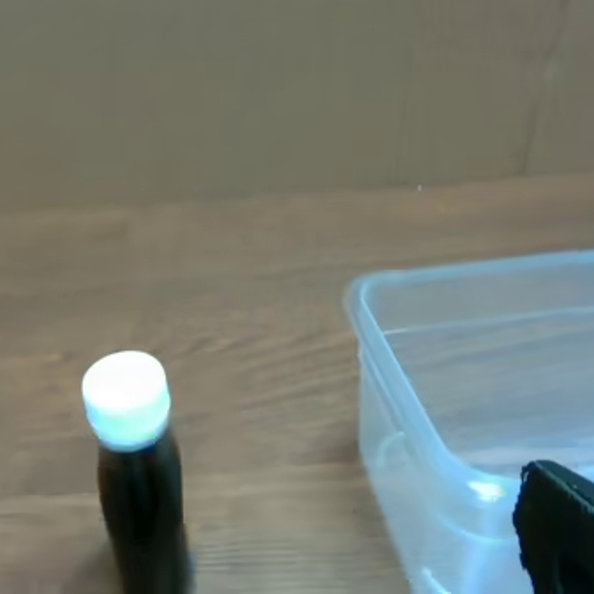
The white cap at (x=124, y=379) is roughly 3 cm across.
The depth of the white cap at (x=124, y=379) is 20 cm.
